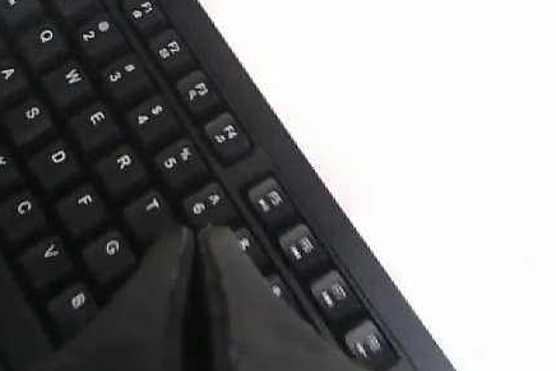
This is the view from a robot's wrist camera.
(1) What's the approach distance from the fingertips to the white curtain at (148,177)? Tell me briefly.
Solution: I can't find the white curtain in this picture.
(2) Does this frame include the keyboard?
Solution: Yes
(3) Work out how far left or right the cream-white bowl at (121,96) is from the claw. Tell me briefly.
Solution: I don't see any cream-white bowl in this image.
